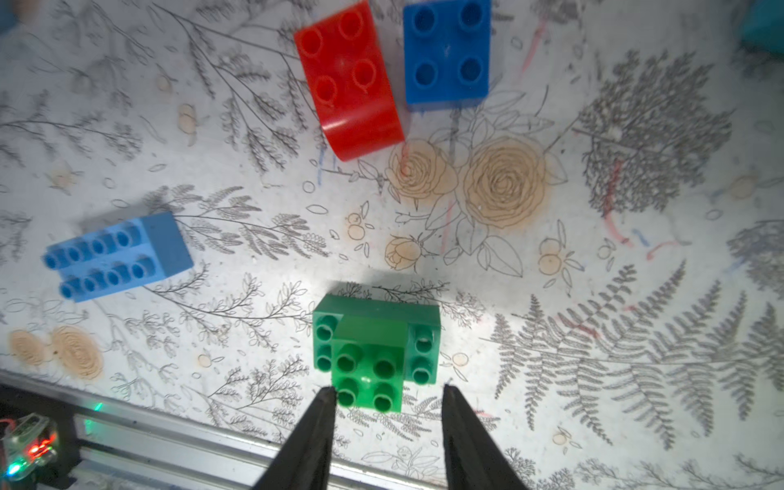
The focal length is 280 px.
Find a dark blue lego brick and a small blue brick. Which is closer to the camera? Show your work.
Dark blue lego brick: pixel (445, 27), depth ≈ 10.2 cm
Small blue brick: pixel (121, 257), depth ≈ 14.2 cm
Comparison: 10.2 < 14.2
Answer: dark blue lego brick
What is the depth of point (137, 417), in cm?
19.5
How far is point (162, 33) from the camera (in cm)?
13.2
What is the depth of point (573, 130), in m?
0.12
